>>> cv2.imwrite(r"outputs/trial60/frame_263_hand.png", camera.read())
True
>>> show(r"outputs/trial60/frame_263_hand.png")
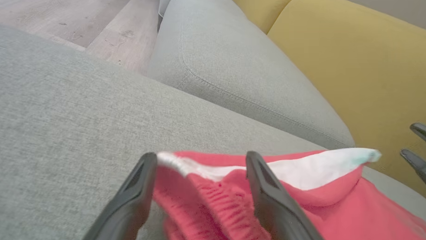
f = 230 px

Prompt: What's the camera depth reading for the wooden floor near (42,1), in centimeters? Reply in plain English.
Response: 109 centimeters from the camera.

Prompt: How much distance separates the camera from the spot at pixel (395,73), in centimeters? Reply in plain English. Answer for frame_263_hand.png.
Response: The camera is 68 centimeters from the spot at pixel (395,73).

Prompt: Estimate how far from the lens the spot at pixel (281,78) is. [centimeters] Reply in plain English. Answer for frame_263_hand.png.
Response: I'd say 61 centimeters.

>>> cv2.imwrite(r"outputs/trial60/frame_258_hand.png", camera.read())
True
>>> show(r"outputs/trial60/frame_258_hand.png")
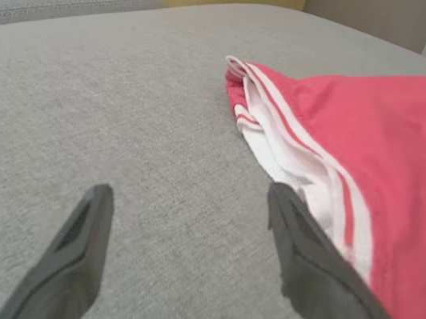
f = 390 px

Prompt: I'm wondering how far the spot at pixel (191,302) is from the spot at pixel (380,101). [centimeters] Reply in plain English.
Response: Around 16 centimeters, point to point.

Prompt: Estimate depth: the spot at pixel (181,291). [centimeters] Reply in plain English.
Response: It's roughly 14 centimeters from the lens.

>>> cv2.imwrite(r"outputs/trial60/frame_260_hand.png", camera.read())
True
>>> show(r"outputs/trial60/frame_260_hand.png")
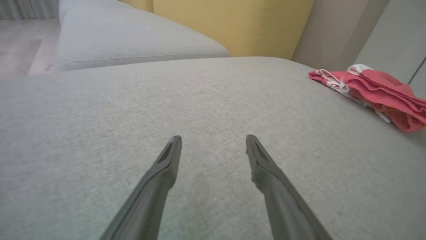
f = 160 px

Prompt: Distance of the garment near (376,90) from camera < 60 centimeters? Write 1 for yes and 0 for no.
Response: 1

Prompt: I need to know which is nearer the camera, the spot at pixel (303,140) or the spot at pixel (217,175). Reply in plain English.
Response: The spot at pixel (217,175) is the nearer one.

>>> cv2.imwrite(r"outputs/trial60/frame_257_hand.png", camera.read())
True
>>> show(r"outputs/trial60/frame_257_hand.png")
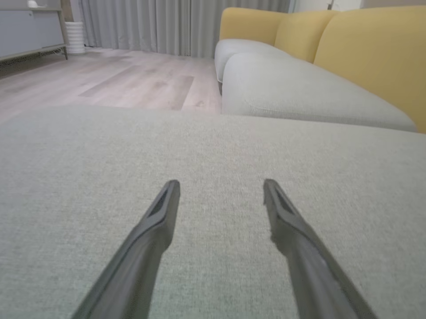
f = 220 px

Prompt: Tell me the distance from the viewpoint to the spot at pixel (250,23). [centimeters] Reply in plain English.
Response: Roughly 249 centimeters.

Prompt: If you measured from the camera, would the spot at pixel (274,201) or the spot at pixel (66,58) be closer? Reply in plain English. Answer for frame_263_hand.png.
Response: Closer: the spot at pixel (274,201)

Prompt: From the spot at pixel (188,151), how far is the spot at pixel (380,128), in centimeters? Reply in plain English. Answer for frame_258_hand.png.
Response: Around 10 centimeters, point to point.

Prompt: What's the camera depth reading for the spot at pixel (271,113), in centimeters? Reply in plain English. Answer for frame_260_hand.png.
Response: It's about 20 centimeters away.

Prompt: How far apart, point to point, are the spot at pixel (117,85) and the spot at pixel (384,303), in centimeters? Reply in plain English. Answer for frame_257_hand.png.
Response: About 202 centimeters, straight-line.

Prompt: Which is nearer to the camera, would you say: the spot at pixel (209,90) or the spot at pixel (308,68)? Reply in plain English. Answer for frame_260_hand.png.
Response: The spot at pixel (209,90) is closest.

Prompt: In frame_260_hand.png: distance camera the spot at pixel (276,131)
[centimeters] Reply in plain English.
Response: Around 17 centimeters.

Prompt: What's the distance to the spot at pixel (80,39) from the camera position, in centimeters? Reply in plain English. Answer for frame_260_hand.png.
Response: 44 centimeters or so.

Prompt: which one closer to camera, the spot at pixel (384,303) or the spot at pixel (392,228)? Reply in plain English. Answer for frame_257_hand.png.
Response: The spot at pixel (384,303), I think.

